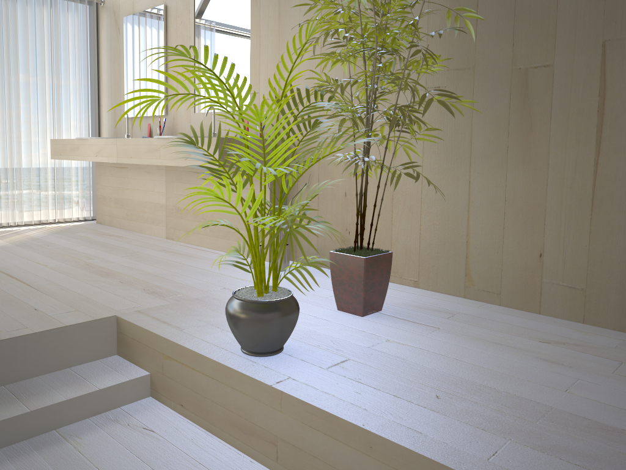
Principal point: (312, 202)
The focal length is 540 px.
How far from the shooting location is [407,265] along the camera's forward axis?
2.88 metres

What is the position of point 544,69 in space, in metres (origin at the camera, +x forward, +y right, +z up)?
(2.34, 1.00, 0.57)

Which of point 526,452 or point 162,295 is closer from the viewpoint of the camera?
point 526,452

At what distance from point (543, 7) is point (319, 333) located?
1.67m

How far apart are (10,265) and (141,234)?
4.38 feet

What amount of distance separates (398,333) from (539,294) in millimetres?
737

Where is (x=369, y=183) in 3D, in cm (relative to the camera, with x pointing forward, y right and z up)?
(302, 32, 11)

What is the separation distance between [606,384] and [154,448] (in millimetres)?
1443

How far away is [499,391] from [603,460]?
38 centimetres

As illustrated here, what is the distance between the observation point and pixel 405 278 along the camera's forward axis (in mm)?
2894

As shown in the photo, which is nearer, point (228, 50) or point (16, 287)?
point (16, 287)

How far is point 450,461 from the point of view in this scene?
124 cm

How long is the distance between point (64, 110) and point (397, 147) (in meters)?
3.57

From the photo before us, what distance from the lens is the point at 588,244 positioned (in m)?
2.26

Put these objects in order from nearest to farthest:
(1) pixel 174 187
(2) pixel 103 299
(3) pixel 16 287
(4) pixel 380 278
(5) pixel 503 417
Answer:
1. (5) pixel 503 417
2. (4) pixel 380 278
3. (2) pixel 103 299
4. (3) pixel 16 287
5. (1) pixel 174 187

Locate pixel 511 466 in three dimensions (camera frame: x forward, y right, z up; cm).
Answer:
(122, 45, -60)

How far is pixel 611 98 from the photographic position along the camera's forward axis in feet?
7.11

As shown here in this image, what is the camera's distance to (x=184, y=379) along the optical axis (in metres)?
1.95

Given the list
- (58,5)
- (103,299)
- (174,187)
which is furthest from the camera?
(58,5)

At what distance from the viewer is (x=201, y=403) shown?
188 centimetres

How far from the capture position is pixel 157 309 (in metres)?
2.38

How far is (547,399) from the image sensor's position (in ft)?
5.14

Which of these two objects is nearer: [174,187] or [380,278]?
[380,278]
